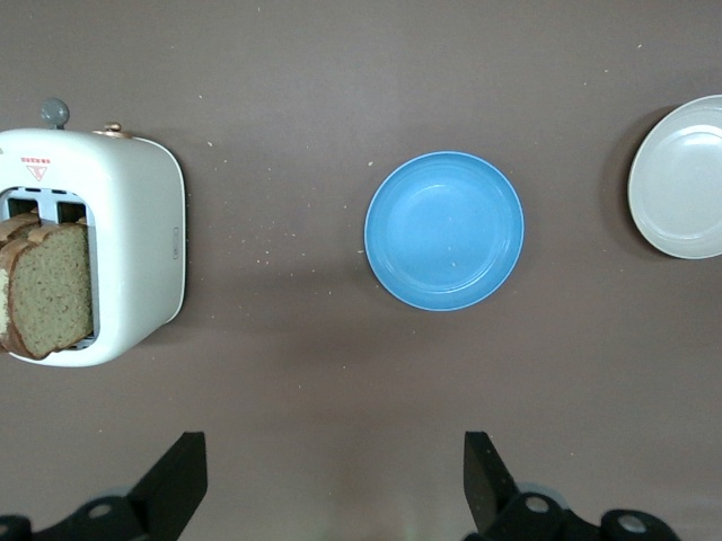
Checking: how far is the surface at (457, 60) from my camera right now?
~51.8 cm.
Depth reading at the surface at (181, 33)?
~50.1 cm.
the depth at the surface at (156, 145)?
~50.6 cm.
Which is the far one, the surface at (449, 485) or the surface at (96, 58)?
The surface at (449, 485).
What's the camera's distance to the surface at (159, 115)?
~52.0 cm.
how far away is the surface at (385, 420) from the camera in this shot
~62.3 cm.
